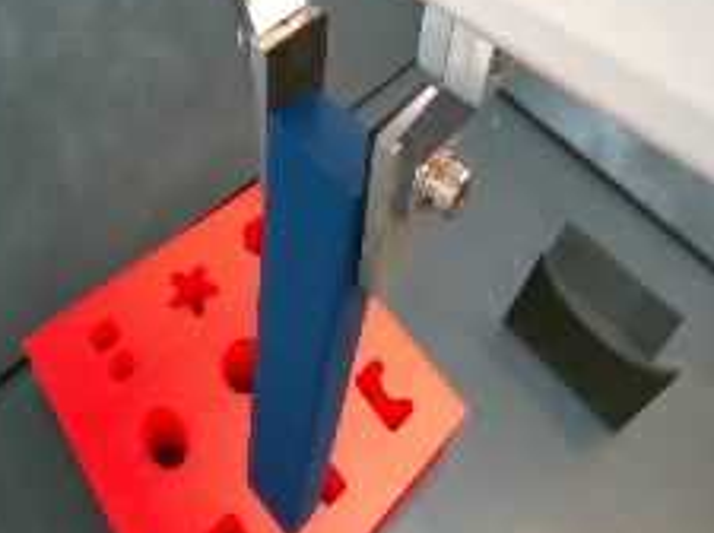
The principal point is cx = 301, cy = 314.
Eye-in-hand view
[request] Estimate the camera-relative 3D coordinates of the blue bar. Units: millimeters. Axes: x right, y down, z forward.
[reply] (3, -3, 151)
